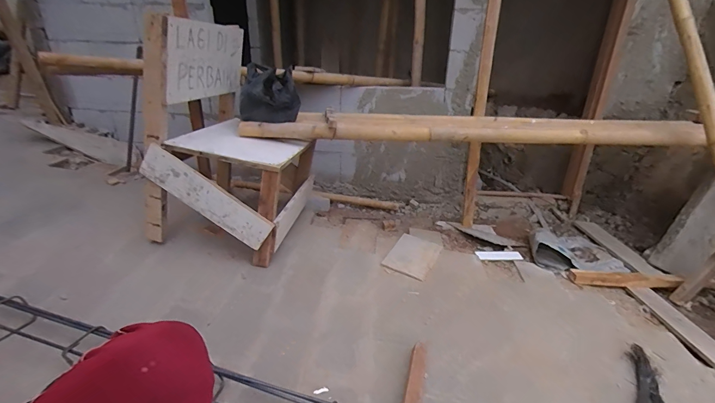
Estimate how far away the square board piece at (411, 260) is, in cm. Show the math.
Edges: (391, 248), (433, 265)
True span ~ 18.4 cm
Apparent span = sqrt((433 - 391)**2 + (265 - 248)**2) = 45 px
Focal length ~ 360 px
Distance = focal length * true span / apparent span = 360 * 18.4 / 45 = 147.2 cm
